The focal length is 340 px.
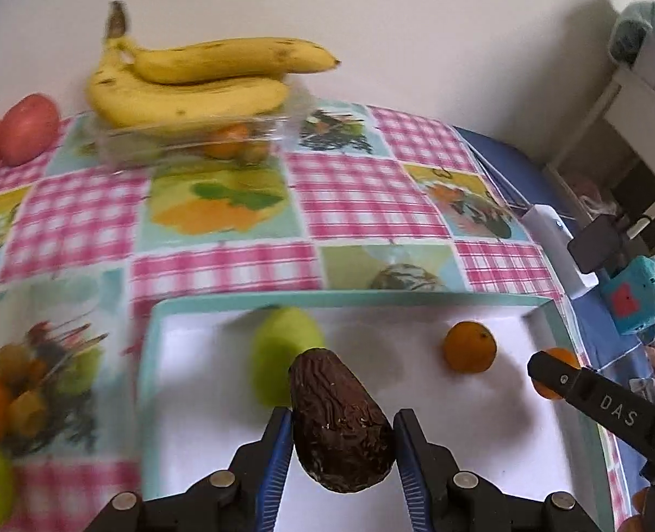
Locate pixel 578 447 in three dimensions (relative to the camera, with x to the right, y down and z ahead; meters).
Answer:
(0.202, 0.134, 0.180)

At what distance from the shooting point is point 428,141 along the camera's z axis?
389 millimetres

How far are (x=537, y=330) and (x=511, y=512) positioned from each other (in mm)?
234

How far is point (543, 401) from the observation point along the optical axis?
205 mm

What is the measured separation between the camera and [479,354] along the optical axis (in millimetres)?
186

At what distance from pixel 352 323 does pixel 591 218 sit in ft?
1.61

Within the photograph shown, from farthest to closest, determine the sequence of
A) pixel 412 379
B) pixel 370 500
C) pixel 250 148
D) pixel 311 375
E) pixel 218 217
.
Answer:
pixel 250 148 → pixel 218 217 → pixel 412 379 → pixel 370 500 → pixel 311 375

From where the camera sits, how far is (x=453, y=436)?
0.572 feet

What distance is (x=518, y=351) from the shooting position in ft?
0.75

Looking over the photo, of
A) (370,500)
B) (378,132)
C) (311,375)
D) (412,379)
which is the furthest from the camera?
(378,132)

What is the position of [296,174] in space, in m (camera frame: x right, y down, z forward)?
(-0.027, -0.080, 0.281)

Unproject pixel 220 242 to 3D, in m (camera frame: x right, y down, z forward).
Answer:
(-0.070, -0.017, 0.214)

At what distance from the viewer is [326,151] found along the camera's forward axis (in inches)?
12.67

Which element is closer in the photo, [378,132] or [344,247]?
[344,247]

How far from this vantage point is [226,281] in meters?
0.20

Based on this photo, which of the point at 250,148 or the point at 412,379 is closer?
the point at 412,379

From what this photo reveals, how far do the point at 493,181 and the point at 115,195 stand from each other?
41.7 cm

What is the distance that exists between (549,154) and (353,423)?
2.152 feet

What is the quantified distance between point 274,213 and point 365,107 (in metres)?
0.24

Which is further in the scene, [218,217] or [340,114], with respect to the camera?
[340,114]

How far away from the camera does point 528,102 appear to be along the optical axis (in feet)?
1.44

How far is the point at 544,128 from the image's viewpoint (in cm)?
47.7

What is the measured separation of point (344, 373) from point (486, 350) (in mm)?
116
